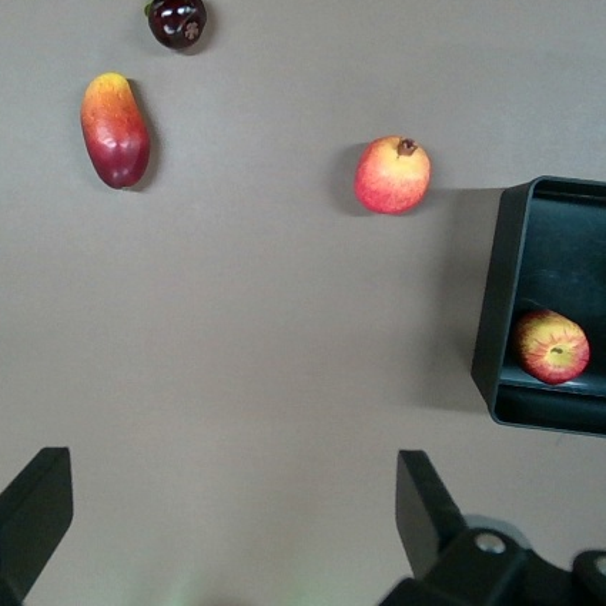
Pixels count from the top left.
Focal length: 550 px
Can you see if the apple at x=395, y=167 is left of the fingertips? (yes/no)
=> no
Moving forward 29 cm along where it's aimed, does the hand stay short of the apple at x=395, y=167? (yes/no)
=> yes
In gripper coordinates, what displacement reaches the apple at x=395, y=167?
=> 13.3 cm to the right; 12.8 cm up; 38.4 cm forward
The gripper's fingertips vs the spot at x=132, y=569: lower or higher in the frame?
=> higher
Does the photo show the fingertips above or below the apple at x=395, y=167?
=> below
